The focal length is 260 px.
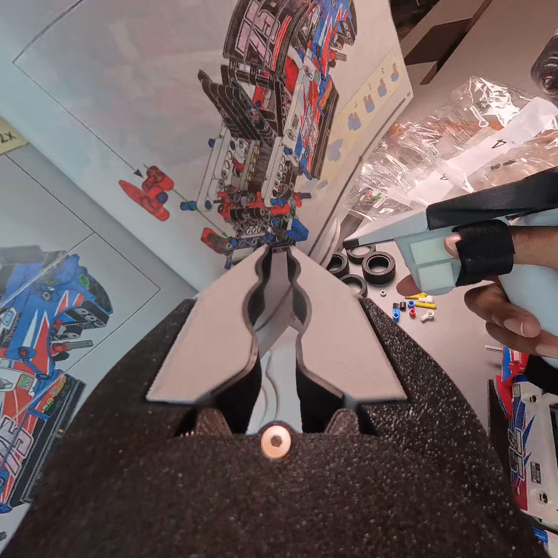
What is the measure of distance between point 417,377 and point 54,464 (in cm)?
8.3

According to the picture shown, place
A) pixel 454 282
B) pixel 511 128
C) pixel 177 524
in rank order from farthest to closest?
pixel 511 128
pixel 454 282
pixel 177 524

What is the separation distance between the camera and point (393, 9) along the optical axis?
9.911 feet

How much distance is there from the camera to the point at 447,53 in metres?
0.612

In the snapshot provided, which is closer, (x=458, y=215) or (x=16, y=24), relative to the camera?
(x=16, y=24)

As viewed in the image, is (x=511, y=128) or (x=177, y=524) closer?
(x=177, y=524)

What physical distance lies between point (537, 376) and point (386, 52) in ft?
0.835

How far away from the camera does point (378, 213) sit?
16.43 inches

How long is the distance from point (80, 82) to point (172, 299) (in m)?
0.098

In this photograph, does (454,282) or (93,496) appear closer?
(93,496)

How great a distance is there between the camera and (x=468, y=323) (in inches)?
11.34

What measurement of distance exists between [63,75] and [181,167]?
2.00 inches

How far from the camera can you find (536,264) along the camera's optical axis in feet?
0.451

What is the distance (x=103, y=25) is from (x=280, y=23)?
0.086 metres

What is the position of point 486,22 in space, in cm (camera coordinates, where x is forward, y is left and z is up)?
(64.5, -53.2, 66.2)

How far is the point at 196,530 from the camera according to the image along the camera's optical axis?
0.137 ft

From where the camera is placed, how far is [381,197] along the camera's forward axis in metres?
0.425

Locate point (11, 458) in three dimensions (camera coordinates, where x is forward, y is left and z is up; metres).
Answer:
(0.122, 0.123, -0.082)

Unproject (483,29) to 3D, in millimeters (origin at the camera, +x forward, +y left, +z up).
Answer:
(629, -511, 627)

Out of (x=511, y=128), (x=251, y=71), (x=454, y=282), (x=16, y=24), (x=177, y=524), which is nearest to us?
(x=177, y=524)

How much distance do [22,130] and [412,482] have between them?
6.65 inches

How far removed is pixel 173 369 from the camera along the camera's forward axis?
2.80 inches

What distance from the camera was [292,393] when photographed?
1.006ft
